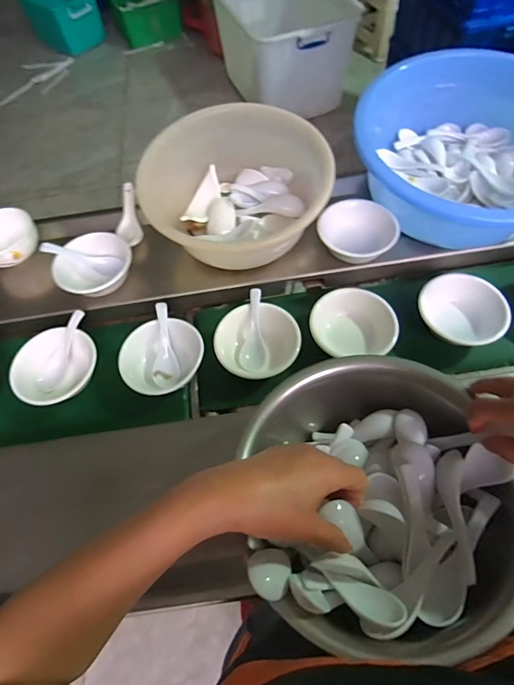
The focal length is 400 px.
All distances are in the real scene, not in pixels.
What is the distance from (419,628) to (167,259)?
1.873ft

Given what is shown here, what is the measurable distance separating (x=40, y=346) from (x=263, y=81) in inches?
79.75

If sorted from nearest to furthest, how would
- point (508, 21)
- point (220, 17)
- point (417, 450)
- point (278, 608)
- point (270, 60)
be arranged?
point (278, 608) < point (417, 450) < point (508, 21) < point (270, 60) < point (220, 17)

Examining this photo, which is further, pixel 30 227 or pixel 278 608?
pixel 30 227

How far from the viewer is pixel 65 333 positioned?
567 millimetres

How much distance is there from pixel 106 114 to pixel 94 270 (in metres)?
2.289

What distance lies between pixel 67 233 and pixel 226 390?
15.74 inches

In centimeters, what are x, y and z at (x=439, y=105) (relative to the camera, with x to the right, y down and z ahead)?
(32.6, -42.4, 71.0)

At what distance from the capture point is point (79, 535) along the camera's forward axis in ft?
1.421

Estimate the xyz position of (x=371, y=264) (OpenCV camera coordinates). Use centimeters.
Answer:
(17.1, -11.6, 59.2)

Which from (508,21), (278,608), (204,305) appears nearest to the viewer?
(278,608)

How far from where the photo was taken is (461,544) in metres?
0.333

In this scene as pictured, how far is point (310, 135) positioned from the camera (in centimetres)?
56.4

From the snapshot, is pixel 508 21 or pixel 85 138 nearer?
pixel 508 21

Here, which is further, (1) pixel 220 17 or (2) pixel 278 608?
(1) pixel 220 17

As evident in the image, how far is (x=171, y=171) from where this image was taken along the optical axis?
0.612 metres

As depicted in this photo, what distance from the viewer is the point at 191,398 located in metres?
0.552

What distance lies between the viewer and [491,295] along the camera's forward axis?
0.536 m

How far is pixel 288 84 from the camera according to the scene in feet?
6.426

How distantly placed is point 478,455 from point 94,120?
2702 mm

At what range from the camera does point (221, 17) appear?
216.0cm

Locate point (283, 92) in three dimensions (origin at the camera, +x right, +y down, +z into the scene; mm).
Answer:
(131, -1252, 1992)

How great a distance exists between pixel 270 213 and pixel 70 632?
1.832 ft
